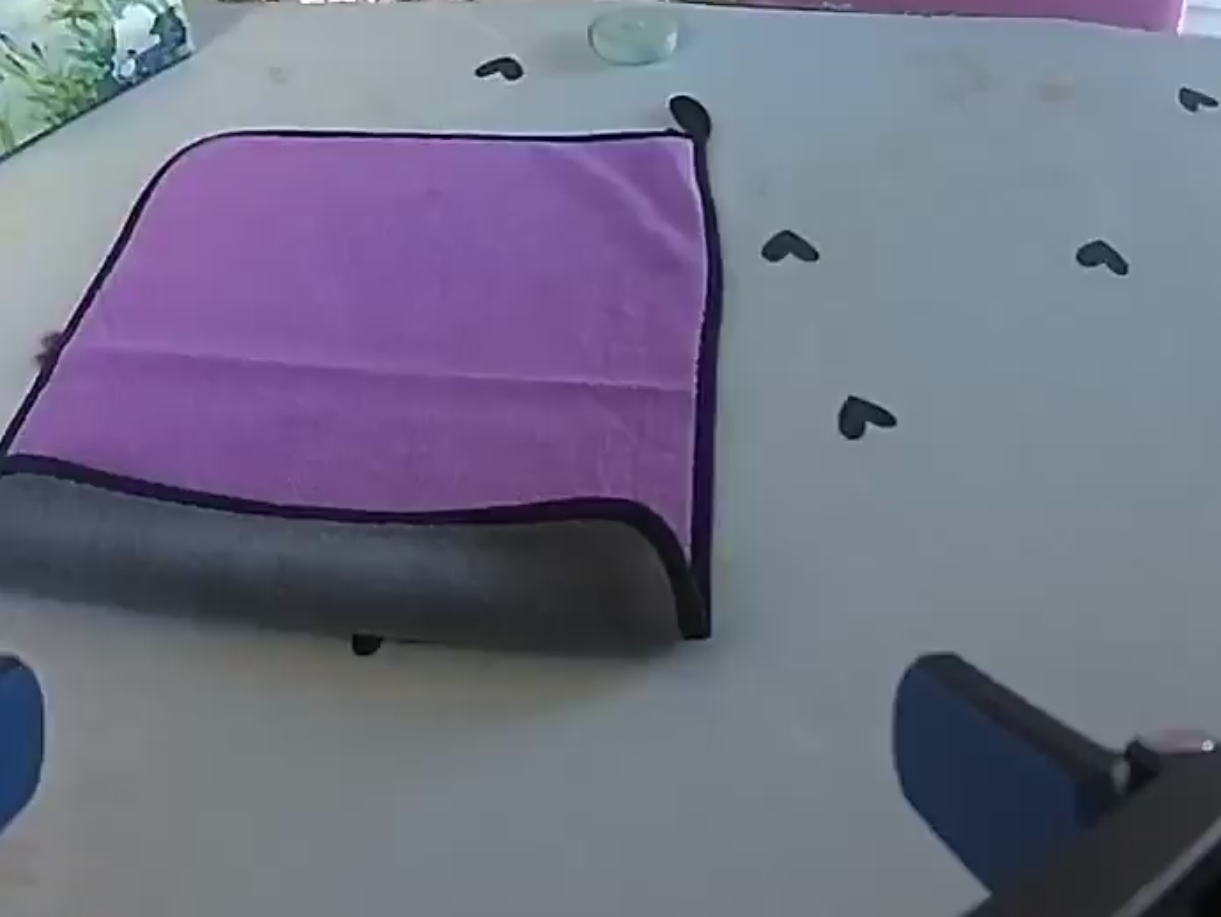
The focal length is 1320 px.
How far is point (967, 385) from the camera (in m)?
0.549
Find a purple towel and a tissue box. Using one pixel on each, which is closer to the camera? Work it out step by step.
Purple towel: at (377, 337), depth: about 59.1 cm
Tissue box: at (82, 25), depth: about 73.2 cm
Depths: 59.1 < 73.2
Closer: purple towel
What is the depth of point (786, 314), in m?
0.592
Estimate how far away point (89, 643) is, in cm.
47.3
